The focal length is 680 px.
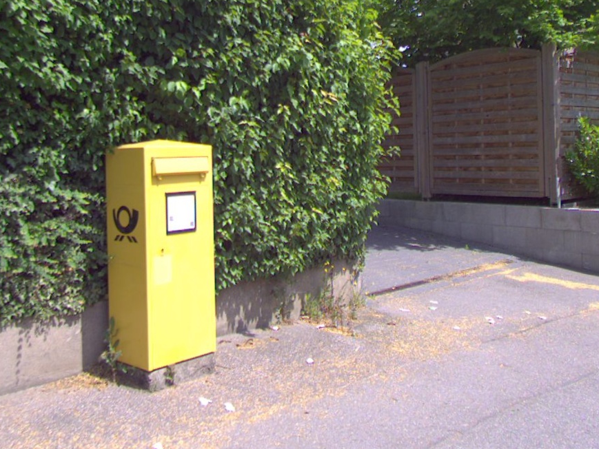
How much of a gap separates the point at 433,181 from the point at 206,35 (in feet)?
21.5

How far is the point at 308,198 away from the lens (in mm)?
5107

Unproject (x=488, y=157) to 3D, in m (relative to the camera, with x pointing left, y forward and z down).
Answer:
(-2.54, 9.43, -0.89)

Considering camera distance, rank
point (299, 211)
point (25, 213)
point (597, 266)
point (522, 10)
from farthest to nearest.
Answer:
1. point (522, 10)
2. point (597, 266)
3. point (299, 211)
4. point (25, 213)

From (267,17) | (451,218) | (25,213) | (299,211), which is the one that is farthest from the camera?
(451,218)

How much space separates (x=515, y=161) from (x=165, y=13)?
636 cm

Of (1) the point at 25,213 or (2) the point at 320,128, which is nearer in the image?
(1) the point at 25,213

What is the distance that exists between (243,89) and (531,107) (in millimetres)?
5560

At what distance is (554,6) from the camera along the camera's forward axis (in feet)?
28.6

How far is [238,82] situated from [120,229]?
119cm

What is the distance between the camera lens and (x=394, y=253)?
8.42 m

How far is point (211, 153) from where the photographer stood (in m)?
4.35

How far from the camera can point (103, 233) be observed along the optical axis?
400cm

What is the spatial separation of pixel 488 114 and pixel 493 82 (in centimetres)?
42

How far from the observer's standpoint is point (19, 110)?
12.4 ft

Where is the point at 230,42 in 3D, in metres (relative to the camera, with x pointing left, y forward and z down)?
(0.45, 4.35, -1.14)

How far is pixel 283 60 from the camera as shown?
441 cm

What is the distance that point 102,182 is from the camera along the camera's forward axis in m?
4.00

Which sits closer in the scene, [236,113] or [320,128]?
[236,113]

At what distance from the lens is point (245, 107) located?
4.51m

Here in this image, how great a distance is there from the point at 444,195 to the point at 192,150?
23.8 feet

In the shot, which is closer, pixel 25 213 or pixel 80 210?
pixel 25 213

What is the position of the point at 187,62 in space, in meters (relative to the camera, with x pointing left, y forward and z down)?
(0.69, 4.11, -0.96)
